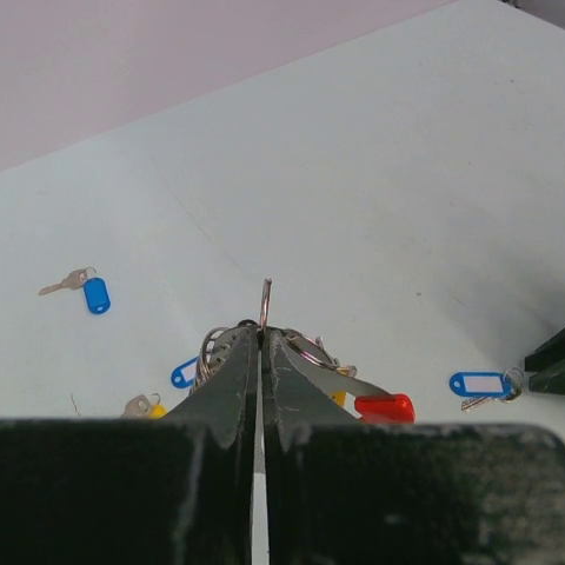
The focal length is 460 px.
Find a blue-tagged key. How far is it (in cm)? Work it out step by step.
Pixel: (469, 385)
Edge pixels: (450, 384), (511, 384)
Apparent span = 511 - 450 = 61 px
Actual span: about 5.1 cm
Depth = focal length * actual span / apparent span = 460 * 5.1 / 61 = 38.5 cm
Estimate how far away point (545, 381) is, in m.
0.362
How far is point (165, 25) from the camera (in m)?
0.586
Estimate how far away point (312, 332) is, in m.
0.434
